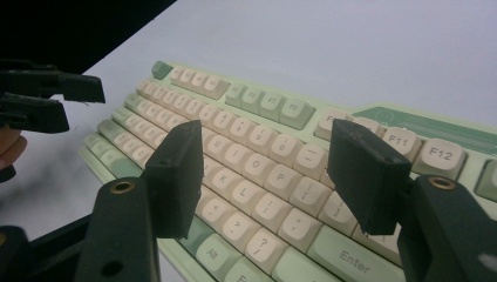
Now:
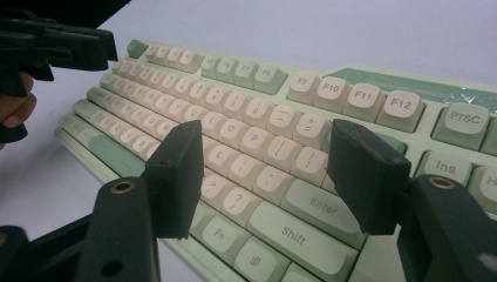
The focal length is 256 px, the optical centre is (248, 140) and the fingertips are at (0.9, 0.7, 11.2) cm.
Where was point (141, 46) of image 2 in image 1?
[165, 67]
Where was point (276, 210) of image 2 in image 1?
[302, 258]
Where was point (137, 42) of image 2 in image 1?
[162, 64]
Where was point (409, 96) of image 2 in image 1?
[450, 146]
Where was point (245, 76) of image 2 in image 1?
[271, 109]
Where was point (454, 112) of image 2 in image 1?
out of view
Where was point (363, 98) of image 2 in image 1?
[398, 143]
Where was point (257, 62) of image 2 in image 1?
[284, 95]
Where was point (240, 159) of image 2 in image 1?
[266, 198]
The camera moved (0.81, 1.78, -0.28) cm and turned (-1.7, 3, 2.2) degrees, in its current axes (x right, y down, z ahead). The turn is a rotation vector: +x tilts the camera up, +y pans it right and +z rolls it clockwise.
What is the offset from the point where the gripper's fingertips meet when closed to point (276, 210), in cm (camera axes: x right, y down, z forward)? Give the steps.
Same point in image 1: (302, 258)
Lens distortion: small
Corrected for the turn = (302, 258) rotated by (1.7, -3, -2.2) degrees = (292, 246)
Shift in y = 246 - 210 = 36 px
Pixels from centre = 246 - 140 = 106 px
Depth = (focal length * move down - pixels from centre * move ahead) / shift = (256 * 1.78 - 106 * (-0.28)) / 36 = (455.68 - (-29.68)) / 36 = 485.36 / 36 = 13.5 cm
Right of the camera = (x - centre x) * depth / focal length = (276 - 248) * 13.5 / 256 = 1.5 cm
Down from the camera = (y - centre y) * depth / focal length = (210 - 140) * 13.5 / 256 = 3.7 cm
From the fingertips = (right, down, depth) - fingertips = (1.5, 3.7, 13.5) - (0.9, 0.7, 11.2) = (0.6, 3.0, 2.3) cm
Between the fingers? no
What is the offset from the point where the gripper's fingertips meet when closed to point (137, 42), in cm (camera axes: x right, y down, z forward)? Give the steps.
Same point in image 1: (162, 64)
Lens distortion: small
Corrected for the turn = (162, 64) rotated by (1.7, -3, -2.2) degrees = (143, 58)
Shift in y = 58 - 42 = 16 px
Pixels from centre = 58 - 140 = -82 px
Depth = (focal length * move down - pixels from centre * move ahead) / shift = (256 * 1.78 - (-82) * (-0.28)) / 16 = (455.68 - 22.96) / 16 = 432.72 / 16 = 27.0 cm
Right of the camera = (x - centre x) * depth / focal length = (137 - 248) * 27.0 / 256 = -11.7 cm
Down from the camera = (y - centre y) * depth / focal length = (42 - 140) * 27.0 / 256 = -10.3 cm
From the fingertips = (right, down, depth) - fingertips = (-11.7, -10.3, 27.0) - (0.9, 0.7, 11.2) = (-12.6, -11.0, 15.8) cm
Between the fingers? no
